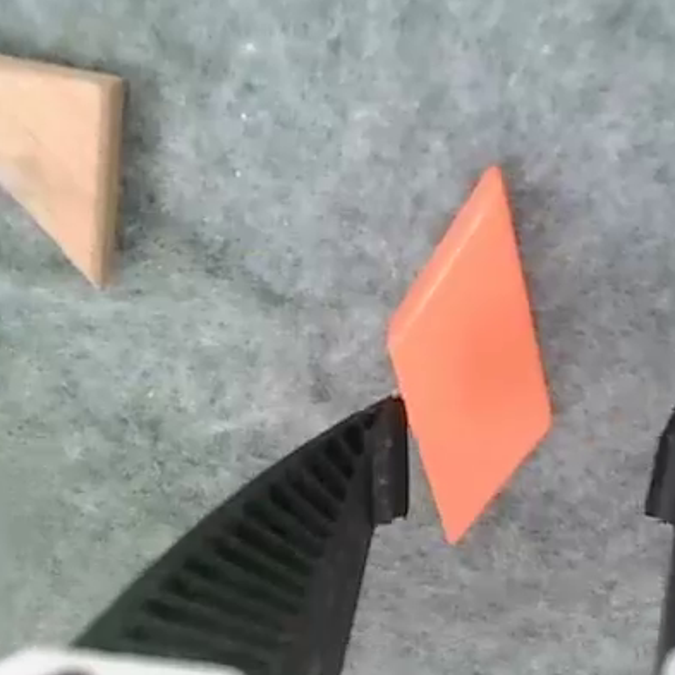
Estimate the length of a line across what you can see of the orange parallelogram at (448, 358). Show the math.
True span ≈ 2.6 cm
Opposite edges: (394, 370), (537, 341)
Span in pixels = √((537 − 394)² + (370 − 341)²) = 146 px
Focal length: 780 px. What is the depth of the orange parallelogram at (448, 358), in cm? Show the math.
Distance = focal length × true span ÷ span in pixels = 780 × 2.6 ÷ 146 = 13.9 cm
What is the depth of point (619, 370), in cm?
14.7
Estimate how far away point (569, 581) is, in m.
0.17
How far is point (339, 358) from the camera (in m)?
0.15
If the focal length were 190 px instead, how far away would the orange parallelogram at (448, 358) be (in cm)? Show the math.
Distance = focal length × true span ÷ span in pixels = 190 × 2.6 ÷ 146 = 3.4 cm
